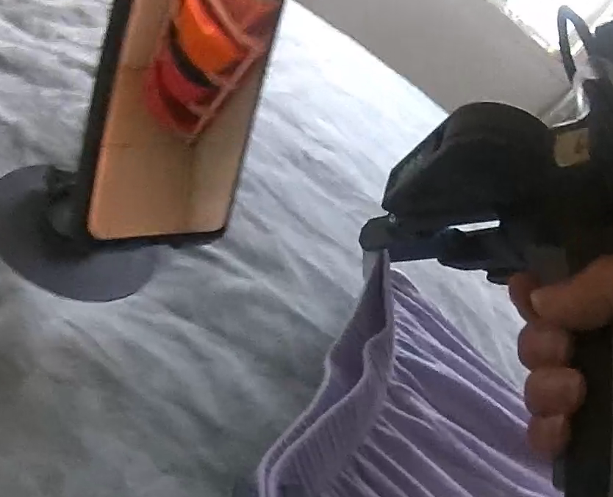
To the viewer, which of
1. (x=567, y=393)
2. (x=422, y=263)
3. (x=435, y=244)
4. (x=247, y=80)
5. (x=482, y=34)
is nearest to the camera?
(x=567, y=393)

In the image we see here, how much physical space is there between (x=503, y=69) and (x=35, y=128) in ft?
8.066

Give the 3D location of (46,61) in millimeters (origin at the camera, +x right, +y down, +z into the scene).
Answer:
(-172, -137, 335)

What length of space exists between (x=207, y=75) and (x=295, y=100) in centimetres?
41.8

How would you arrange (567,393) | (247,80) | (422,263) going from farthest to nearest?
(422,263)
(247,80)
(567,393)

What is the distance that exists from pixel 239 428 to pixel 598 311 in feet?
0.439

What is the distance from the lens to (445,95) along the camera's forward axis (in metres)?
2.430

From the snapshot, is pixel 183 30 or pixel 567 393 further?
pixel 183 30

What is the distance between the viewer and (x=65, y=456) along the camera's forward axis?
145 millimetres

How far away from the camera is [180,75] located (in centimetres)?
18.1

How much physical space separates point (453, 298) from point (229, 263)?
0.770ft

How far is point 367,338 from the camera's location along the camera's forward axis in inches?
9.33

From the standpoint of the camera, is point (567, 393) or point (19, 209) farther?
point (19, 209)

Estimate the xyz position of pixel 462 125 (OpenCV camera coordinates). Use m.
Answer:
(0.053, -0.044, 0.180)

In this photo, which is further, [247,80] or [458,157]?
[247,80]

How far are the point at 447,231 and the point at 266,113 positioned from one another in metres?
0.301

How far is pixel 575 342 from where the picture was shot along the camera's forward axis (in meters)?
0.158

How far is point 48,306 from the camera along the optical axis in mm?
190

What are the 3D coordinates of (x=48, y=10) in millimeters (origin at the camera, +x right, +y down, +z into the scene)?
(-214, -220, 414)

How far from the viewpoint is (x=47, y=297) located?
195 millimetres

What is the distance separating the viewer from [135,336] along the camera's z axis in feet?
0.674

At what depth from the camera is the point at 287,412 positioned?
0.220 metres

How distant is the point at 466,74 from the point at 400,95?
4.603ft
